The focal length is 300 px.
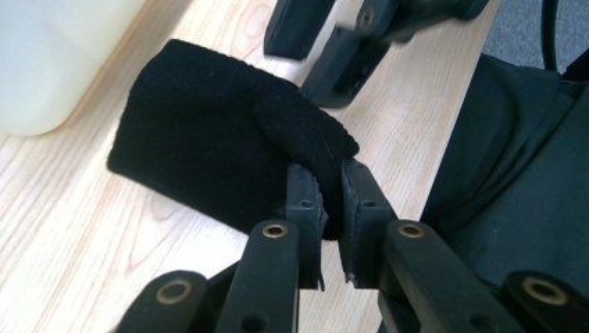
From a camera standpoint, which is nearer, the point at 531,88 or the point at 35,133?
the point at 35,133

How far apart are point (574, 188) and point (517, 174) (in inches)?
1.37

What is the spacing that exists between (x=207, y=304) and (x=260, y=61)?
15.4cm

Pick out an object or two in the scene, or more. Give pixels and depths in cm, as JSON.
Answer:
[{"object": "black cloth", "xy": [209, 151], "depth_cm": 9.6}, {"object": "desk", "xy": [84, 229], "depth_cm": 16.2}]

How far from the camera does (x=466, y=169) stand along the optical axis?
23.7 centimetres

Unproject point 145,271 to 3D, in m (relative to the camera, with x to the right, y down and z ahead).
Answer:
(-0.079, 0.055, 0.158)

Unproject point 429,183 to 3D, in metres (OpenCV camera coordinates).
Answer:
(0.074, 0.009, 0.165)

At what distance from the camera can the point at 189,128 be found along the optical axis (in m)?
0.094

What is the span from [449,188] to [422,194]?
0.094 metres

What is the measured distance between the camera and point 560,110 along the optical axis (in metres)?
0.229

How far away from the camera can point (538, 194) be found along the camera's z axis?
0.214 metres

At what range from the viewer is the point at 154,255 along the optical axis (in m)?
0.159

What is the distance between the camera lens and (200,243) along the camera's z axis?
0.160 m

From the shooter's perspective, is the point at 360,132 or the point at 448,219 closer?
the point at 360,132

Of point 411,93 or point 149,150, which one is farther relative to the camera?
point 411,93

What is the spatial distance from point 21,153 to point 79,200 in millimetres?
46

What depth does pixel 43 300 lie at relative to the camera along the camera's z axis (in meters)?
0.155

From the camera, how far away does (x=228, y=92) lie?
0.089 m
